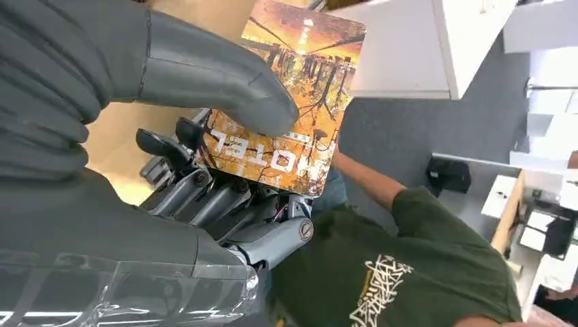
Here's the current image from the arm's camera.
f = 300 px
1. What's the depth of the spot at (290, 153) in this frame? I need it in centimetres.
12.3 centimetres.
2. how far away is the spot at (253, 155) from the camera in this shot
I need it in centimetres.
That's 12.4 centimetres.
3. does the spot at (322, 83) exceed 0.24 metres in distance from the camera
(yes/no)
no
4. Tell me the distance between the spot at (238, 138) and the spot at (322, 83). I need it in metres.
Looks like 0.043 metres.
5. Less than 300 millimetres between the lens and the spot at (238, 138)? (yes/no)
yes
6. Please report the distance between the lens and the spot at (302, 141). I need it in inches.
Looks like 4.8 inches.
